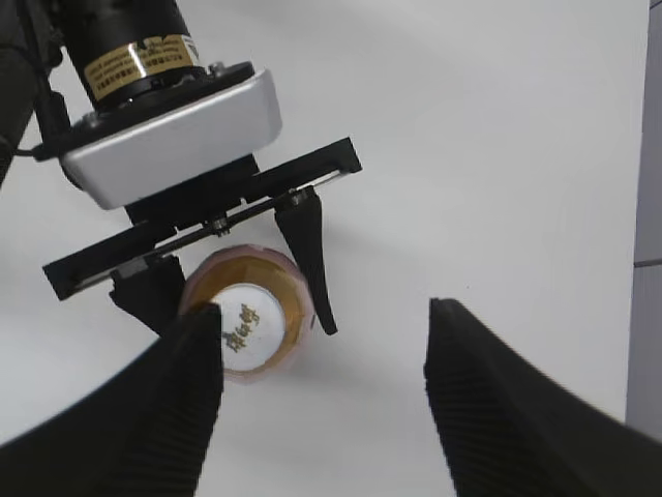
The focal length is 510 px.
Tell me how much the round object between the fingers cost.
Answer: Can't tell from the photo.
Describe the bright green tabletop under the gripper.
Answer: The tabletop isn't green; it's a plain pale grey or white.
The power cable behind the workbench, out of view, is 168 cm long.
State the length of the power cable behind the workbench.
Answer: 168 cm
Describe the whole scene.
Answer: A black and silver robotic gripper reaches in from the upper left, with its two black fingers on either side of a round, brownish object that has a white circle with dark writing on it. The surface below is plain and pale, and two dark, blurry finger shapes stick up from the bottom edge.
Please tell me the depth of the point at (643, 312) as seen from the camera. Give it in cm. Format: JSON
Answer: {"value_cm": 49.7}
